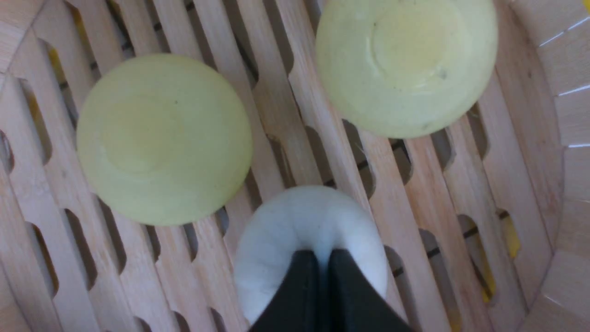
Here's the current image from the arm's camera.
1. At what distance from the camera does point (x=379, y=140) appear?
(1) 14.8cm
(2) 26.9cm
(1)
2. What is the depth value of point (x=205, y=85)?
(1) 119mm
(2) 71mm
(1)
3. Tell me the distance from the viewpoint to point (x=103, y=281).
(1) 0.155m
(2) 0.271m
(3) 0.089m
(1)
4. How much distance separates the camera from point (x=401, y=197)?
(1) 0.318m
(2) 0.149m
(2)
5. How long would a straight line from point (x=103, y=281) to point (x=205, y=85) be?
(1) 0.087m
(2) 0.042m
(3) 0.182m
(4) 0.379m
(1)
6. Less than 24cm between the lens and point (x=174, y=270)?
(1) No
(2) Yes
(2)
